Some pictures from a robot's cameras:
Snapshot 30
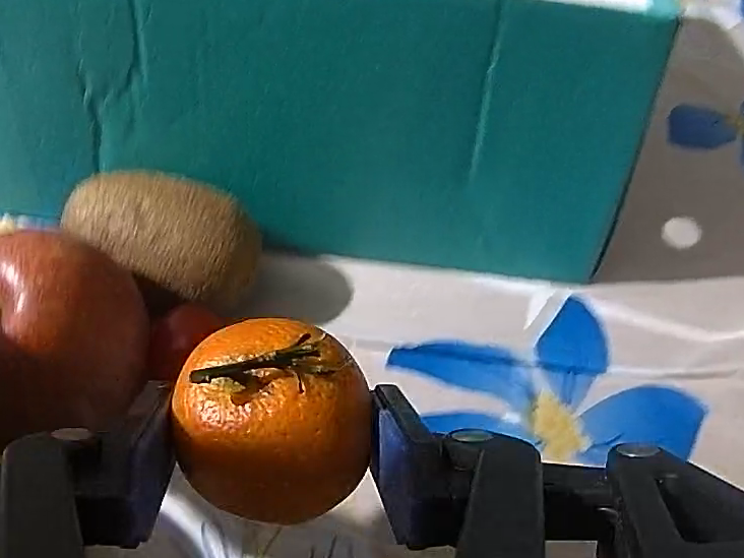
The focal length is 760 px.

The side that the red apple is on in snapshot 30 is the left.
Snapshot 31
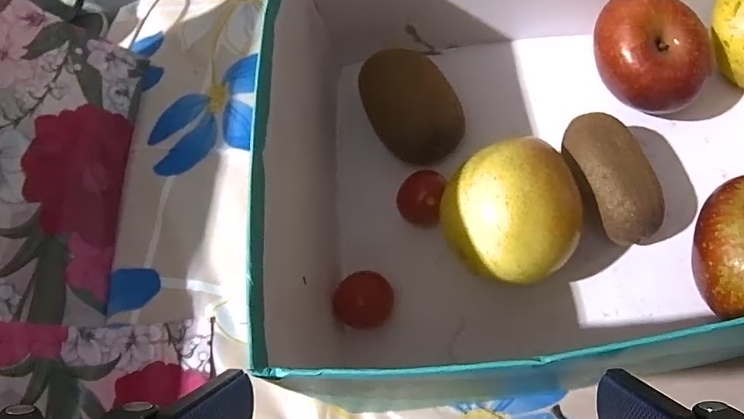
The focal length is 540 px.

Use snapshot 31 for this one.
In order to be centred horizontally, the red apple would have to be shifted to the left.
